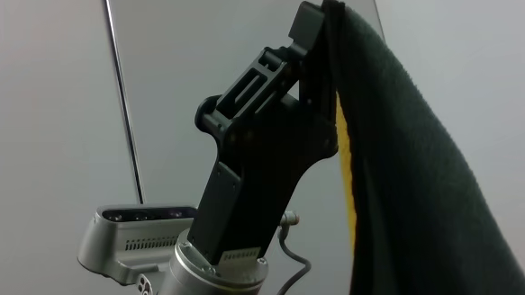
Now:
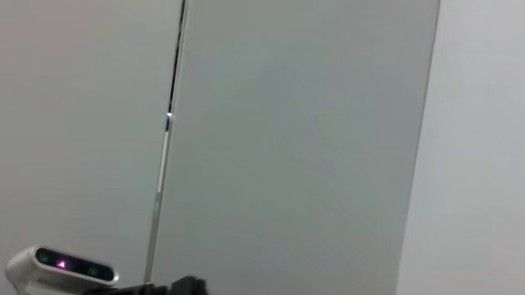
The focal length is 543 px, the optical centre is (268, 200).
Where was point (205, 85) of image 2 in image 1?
[165, 120]
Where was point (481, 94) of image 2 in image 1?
[451, 31]
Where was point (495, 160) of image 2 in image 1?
[495, 83]
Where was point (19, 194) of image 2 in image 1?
[1, 294]
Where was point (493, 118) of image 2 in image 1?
[473, 45]
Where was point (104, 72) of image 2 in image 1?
[56, 140]
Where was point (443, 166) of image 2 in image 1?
[445, 118]
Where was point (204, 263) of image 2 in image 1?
out of view
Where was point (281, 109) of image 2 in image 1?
hidden
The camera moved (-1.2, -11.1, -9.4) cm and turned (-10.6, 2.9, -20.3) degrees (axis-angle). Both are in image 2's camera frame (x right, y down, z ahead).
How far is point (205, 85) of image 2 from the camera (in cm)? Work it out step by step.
In image 1: (165, 120)
Lens distortion: small
Corrected for the turn = (165, 120) rotated by (10.6, -2.9, 20.3) degrees = (185, -25)
Disparity in y = -25 - 85 = -110 px
Pixels from centre = -25 - 200 = -225 px
Depth = (focal length * move down - pixels from centre * move ahead) / disparity = (543 * (-11.1) - (-225) * (-9.4)) / (-110) = (-6027.3 - 2115) / (-110) = -8142.3 / (-110) = 74.0 cm
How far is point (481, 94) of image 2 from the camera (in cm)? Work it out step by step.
In image 1: (451, 31)
Lens distortion: small
Corrected for the turn = (451, 31) rotated by (10.6, -2.9, 20.3) degrees = (499, -5)
Disparity in y = -5 - 94 = -99 px
Pixels from centre = -5 - 200 = -205 px
Depth = (focal length * move down - pixels from centre * move ahead) / disparity = (543 * (-11.1) - (-205) * (-9.4)) / (-99) = (-6027.3 - 1927) / (-99) = -7954.3 / (-99) = 80.3 cm
